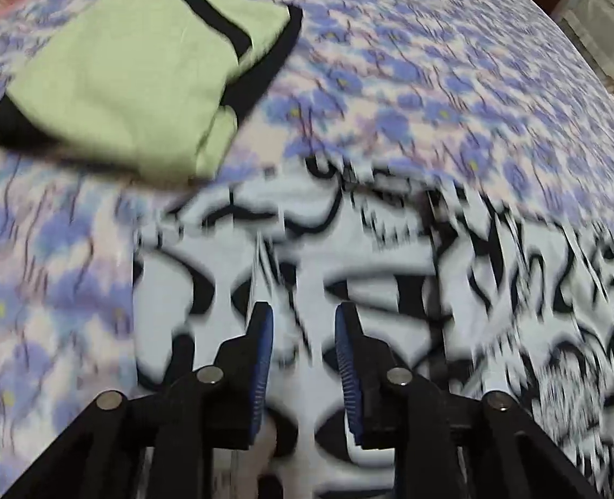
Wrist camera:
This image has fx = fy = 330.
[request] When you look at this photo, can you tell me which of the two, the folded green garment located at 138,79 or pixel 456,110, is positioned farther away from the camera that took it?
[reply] Pixel 456,110
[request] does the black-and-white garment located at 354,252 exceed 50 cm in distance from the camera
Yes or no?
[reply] No
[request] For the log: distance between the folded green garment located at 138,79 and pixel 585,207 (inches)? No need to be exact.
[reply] 20 in
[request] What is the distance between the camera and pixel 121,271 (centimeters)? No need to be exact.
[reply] 21 cm
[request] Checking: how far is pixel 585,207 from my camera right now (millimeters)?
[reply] 321 mm
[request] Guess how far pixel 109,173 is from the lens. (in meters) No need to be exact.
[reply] 0.23 m
